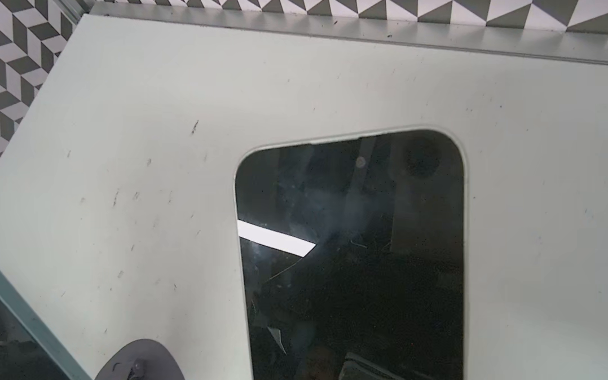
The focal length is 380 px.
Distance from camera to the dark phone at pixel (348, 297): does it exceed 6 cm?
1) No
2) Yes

2) Yes

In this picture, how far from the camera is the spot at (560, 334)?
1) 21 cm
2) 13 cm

1) 21 cm

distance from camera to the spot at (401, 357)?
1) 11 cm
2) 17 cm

1) 11 cm

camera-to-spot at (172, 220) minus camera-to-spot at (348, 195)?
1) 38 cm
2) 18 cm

2) 18 cm

